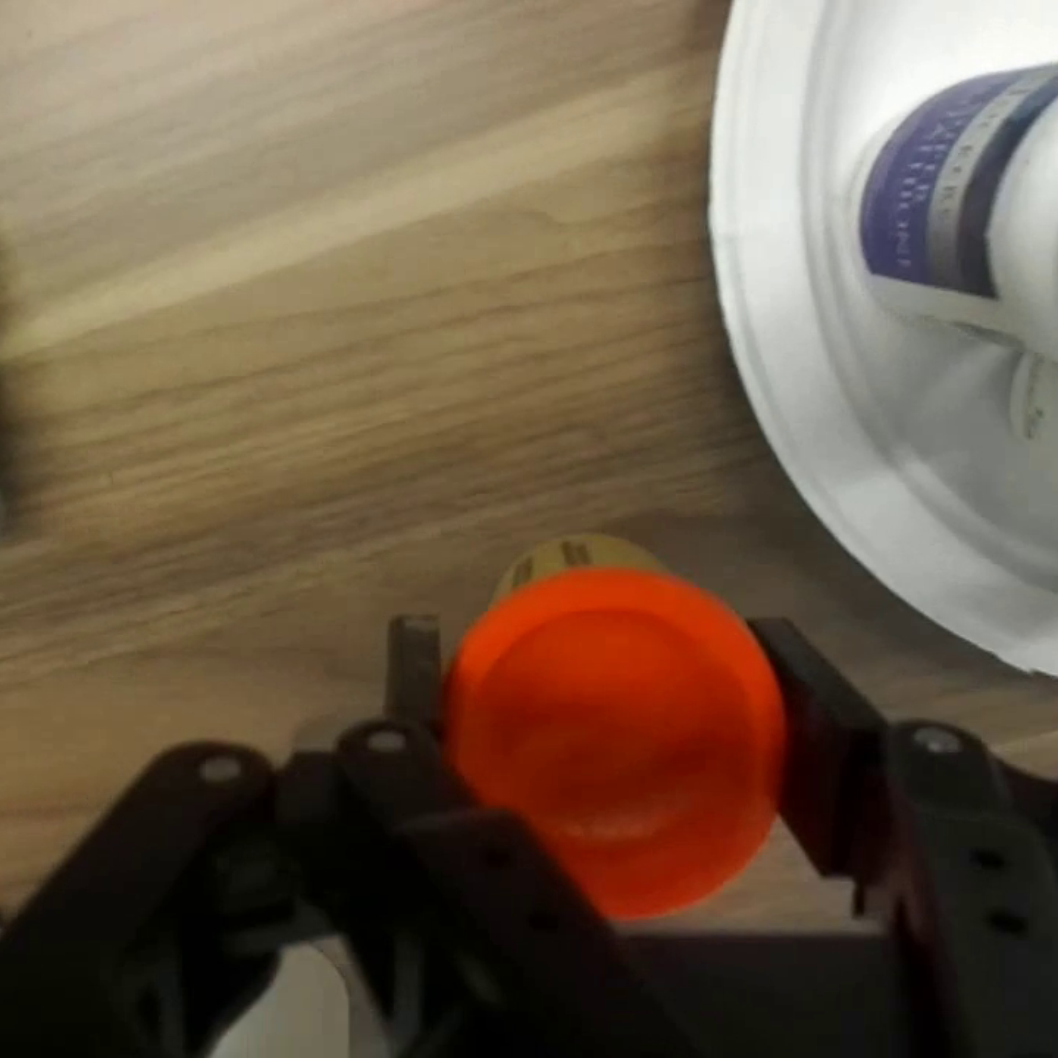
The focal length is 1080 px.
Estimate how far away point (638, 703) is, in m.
0.152
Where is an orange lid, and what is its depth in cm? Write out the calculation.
Pixel: (612, 685)
Opposite edges: (496, 604), (759, 845)
Size in pixels = sqrt((759 - 496)^2 + (845 - 604)^2) = 357 px
Physical size ≈ 4.9 cm
Distance = focal length * physical size / size in pixels = 1080 * 4.9 / 357 = 14.8 cm
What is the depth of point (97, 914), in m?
0.094
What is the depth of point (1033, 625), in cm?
22.0
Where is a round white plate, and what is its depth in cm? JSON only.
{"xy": [1049, 578], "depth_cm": 22.0}
